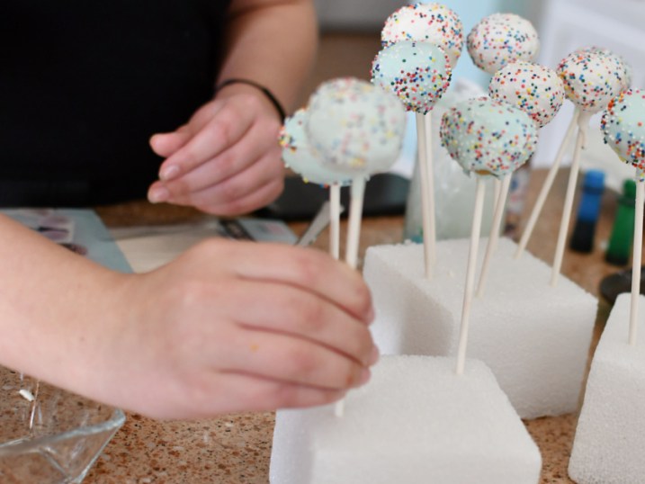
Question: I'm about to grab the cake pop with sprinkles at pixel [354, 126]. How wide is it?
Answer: Roughly 4.1 centimetres.

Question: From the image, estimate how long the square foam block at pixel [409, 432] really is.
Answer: Roughly 10.7 centimetres.

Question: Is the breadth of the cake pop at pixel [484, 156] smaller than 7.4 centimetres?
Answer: Yes.

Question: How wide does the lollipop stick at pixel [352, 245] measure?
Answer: Roughly 0.5 centimetres.

